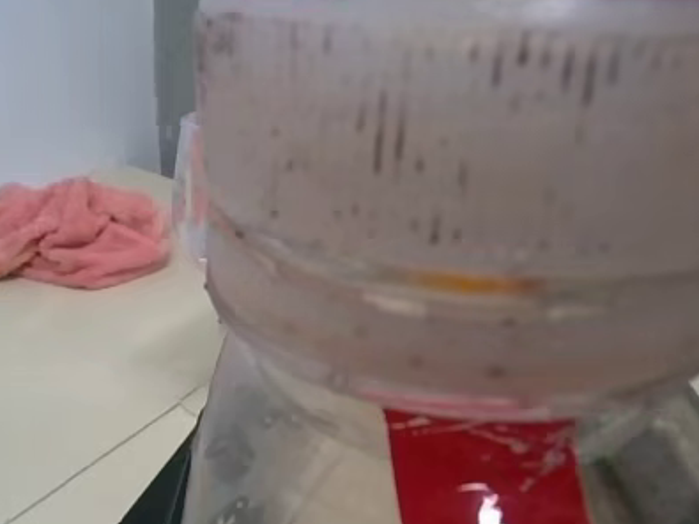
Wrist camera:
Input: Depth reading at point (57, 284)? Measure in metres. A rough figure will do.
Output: 0.56 m
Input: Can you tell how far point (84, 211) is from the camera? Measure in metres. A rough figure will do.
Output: 0.58 m
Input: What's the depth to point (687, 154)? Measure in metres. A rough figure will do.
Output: 0.06 m
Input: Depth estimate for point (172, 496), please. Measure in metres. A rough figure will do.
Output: 0.07 m
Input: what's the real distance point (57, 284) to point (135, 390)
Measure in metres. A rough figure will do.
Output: 0.17 m
